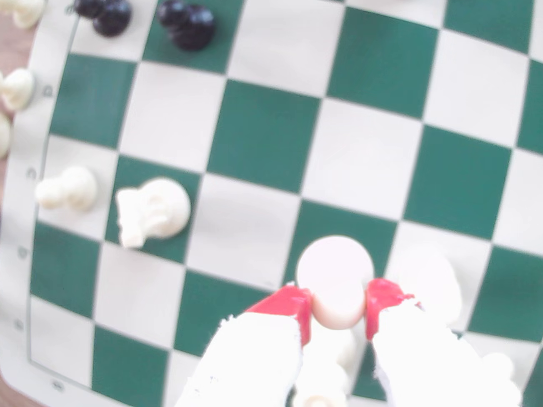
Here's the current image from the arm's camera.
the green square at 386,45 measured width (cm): 3.6
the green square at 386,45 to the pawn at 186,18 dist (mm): 74
